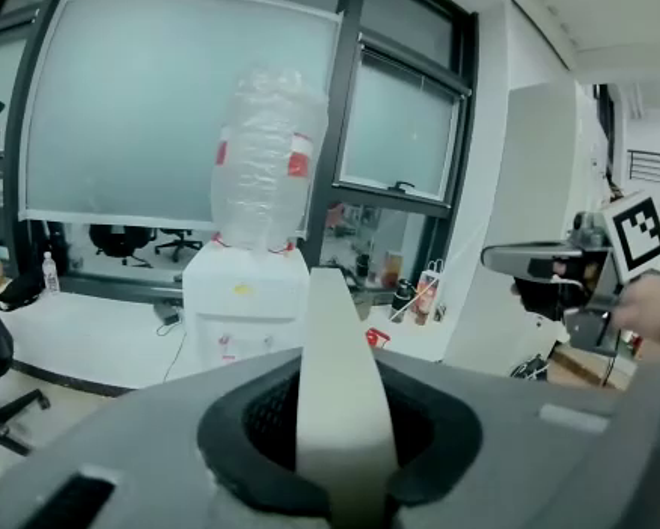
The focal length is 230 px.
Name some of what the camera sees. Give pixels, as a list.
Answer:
- pale band (335, 376)

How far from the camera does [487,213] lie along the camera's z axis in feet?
3.850

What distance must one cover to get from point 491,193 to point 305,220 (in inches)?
43.69

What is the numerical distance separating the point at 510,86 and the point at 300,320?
170.9cm

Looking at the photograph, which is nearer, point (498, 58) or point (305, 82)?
point (305, 82)

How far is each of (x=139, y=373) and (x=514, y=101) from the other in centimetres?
233.0

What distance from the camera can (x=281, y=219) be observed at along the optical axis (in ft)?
1.762

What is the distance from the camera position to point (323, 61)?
86.9 centimetres

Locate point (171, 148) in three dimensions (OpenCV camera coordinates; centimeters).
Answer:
(-72.8, -50.6, 82.3)

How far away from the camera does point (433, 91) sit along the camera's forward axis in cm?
111.0

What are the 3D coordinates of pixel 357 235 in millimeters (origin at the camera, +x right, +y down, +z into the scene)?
(194, -198, 1559)

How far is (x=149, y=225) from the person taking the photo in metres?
0.922

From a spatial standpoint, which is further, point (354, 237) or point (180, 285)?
point (354, 237)

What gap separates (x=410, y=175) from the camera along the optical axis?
1269mm

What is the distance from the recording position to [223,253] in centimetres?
55.0

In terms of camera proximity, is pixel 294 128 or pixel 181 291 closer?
pixel 294 128

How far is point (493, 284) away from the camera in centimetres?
114.6

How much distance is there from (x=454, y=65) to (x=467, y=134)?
57.1 centimetres
